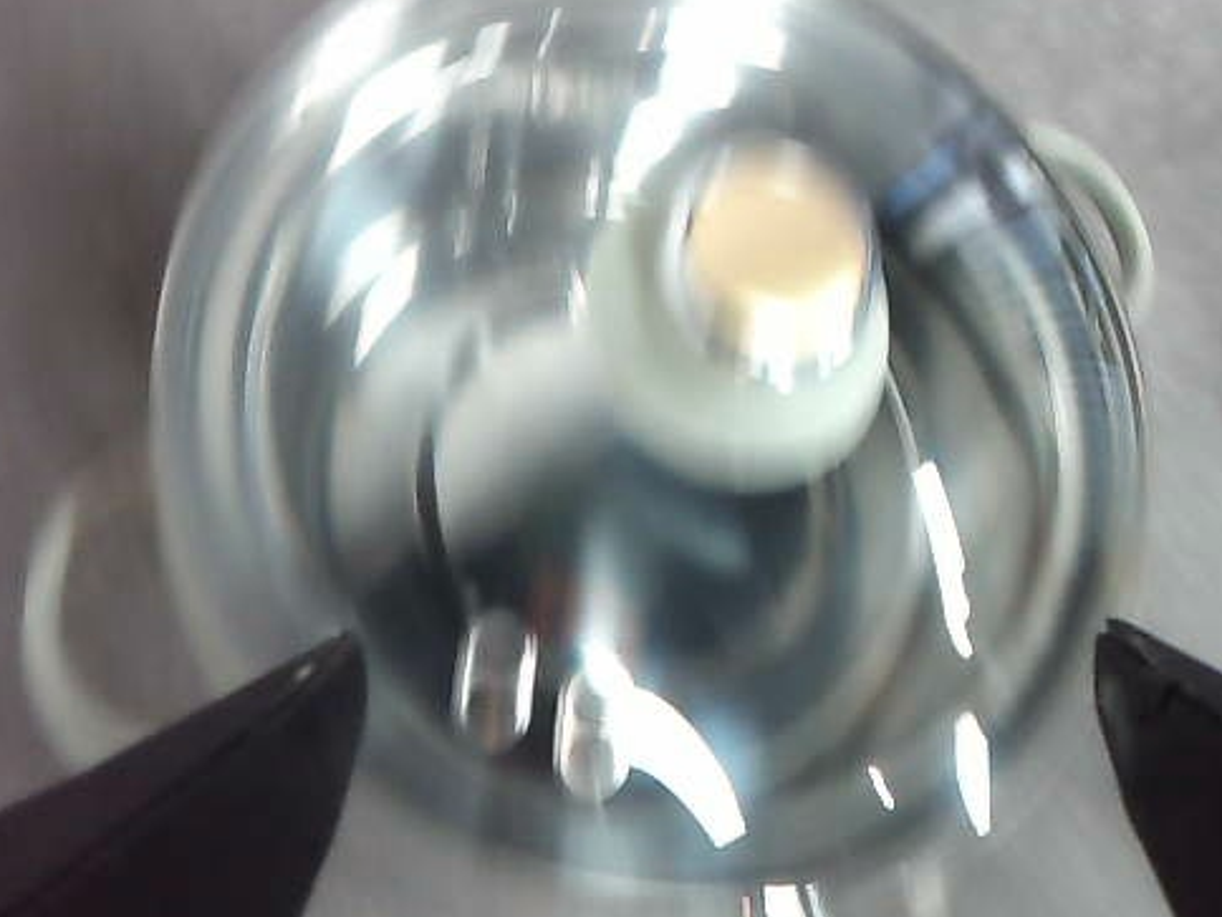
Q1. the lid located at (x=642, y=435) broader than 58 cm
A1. Nope

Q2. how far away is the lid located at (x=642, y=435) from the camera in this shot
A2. 25.8 cm

